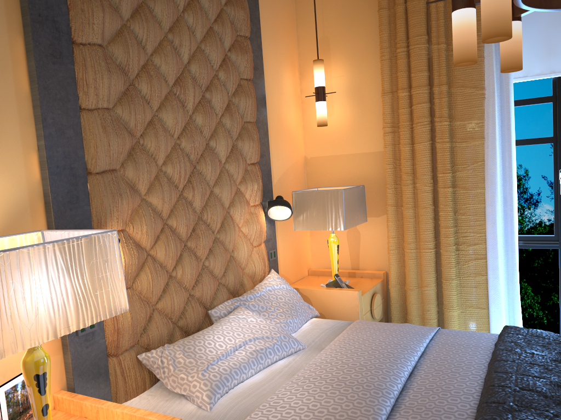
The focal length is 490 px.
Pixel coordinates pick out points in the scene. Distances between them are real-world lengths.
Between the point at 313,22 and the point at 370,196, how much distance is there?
1.56 m

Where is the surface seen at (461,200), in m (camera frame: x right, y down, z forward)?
(1.34, -0.14, 3.60)

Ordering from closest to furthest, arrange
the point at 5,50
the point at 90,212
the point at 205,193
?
the point at 5,50, the point at 90,212, the point at 205,193

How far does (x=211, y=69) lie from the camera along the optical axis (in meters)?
3.00

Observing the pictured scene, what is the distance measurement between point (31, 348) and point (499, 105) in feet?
10.7

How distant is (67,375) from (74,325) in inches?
30.6

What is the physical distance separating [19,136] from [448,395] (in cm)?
213

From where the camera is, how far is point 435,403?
207 cm

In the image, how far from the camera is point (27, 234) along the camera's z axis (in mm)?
1861

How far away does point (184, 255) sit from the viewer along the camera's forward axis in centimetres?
278

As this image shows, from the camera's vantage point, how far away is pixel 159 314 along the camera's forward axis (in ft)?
8.49

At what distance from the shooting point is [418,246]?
375 cm

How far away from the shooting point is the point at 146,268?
2508 mm

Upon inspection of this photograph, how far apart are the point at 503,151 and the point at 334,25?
5.62 ft

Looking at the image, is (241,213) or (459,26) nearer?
(459,26)

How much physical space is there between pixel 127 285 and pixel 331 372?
108cm

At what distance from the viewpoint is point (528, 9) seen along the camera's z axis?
188 centimetres

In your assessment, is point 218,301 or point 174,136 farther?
point 218,301

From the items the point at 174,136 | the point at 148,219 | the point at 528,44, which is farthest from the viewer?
the point at 528,44

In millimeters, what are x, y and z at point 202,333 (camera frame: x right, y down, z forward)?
(-422, 617, 2642)

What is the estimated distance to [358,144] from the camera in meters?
4.08

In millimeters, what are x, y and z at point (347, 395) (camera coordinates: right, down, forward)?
(291, 765, 2121)

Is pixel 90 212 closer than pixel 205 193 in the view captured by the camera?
Yes
